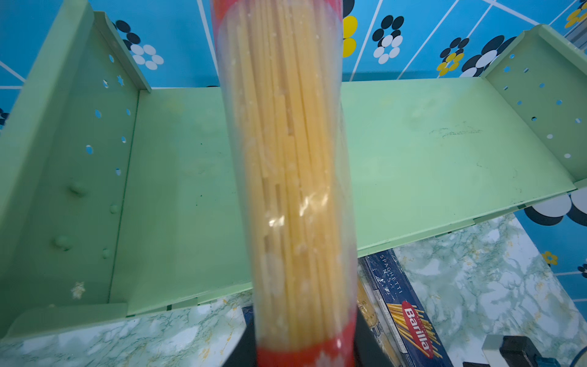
depth to point (66, 79) - 11.3 cm
more distant: point (126, 235) or point (496, 151) - point (496, 151)
depth to point (518, 208) - 25.0 cm
which nearer point (132, 39) vs point (415, 46) - point (132, 39)
true distance point (496, 151) to point (126, 235) - 40.0 cm
point (79, 351) camera distance - 31.5 cm
